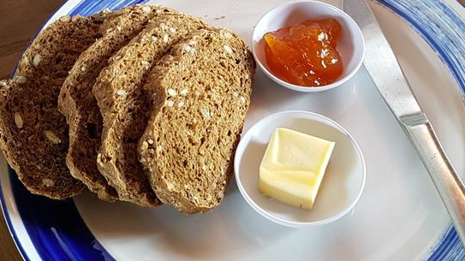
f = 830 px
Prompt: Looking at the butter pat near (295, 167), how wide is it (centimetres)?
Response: 3.1 cm.

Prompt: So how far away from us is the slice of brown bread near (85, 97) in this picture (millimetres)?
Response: 401 mm.

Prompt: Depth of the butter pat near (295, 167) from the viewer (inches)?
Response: 15.9 in.

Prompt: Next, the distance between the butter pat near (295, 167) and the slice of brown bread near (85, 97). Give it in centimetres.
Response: 10.6 cm.

